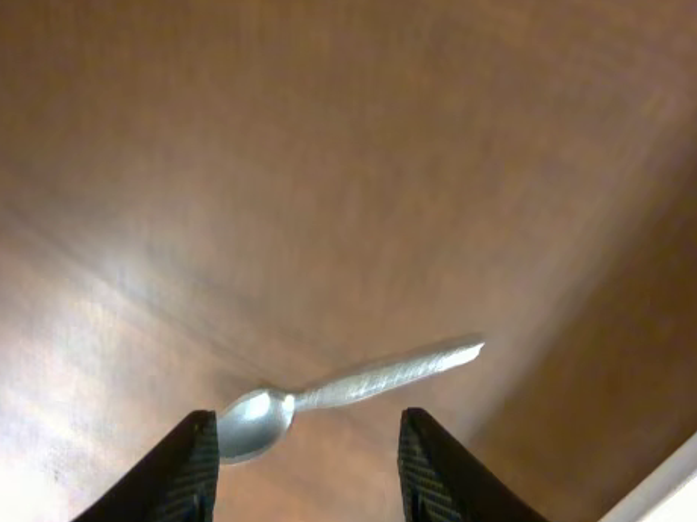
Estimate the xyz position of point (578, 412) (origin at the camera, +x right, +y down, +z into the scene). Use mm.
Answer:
(90, 60, 200)

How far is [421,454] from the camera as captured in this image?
0.077m

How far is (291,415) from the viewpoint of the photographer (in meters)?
0.233

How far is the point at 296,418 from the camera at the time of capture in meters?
0.233

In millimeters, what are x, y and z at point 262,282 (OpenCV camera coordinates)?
(-38, 9, 214)

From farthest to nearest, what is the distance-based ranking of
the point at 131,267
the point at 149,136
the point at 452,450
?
the point at 131,267
the point at 149,136
the point at 452,450

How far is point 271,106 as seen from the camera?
189 millimetres

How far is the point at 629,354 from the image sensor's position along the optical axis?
0.189 metres

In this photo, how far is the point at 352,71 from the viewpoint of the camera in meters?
0.179

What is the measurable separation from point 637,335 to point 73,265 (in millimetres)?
249

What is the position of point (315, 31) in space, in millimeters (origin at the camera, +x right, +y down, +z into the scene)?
(-12, -83, 177)

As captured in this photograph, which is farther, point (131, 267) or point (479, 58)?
point (131, 267)

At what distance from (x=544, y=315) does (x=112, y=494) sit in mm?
167

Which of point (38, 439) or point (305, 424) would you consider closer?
point (305, 424)

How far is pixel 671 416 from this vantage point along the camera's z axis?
192 millimetres

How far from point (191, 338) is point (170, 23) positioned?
5.45 inches

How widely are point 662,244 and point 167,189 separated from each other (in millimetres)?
192

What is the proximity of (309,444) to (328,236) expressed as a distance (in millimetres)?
106

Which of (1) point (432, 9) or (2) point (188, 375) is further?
(2) point (188, 375)

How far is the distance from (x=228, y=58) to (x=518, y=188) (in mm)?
119

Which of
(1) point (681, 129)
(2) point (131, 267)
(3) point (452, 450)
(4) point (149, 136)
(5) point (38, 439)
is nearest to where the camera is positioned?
(3) point (452, 450)

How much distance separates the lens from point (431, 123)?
17.8cm

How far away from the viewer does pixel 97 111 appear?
20.6 cm
